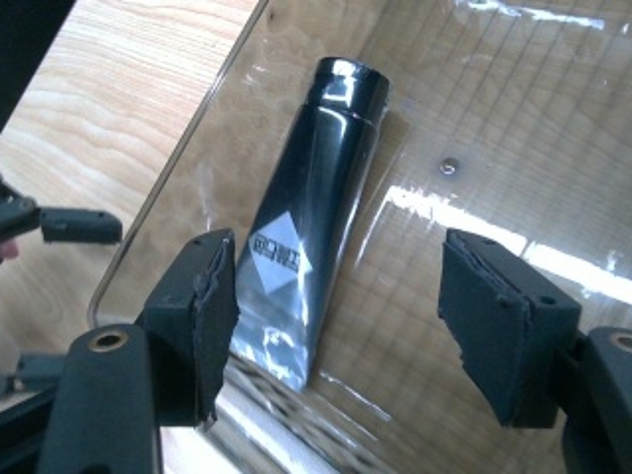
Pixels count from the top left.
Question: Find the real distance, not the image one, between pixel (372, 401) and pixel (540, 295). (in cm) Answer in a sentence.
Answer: It's about 13 centimetres.

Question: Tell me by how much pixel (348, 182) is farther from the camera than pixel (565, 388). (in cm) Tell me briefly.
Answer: 12 centimetres.

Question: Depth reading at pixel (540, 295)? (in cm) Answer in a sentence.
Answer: Pixel (540, 295) sits about 7 centimetres away.

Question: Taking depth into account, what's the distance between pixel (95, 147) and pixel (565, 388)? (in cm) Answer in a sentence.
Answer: That's roughly 32 centimetres.

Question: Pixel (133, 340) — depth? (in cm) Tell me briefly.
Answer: Roughly 7 centimetres from the viewpoint.

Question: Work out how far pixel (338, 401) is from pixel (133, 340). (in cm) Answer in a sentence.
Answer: I get 15 centimetres.

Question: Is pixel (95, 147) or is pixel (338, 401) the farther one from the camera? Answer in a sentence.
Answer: It would be pixel (95, 147).

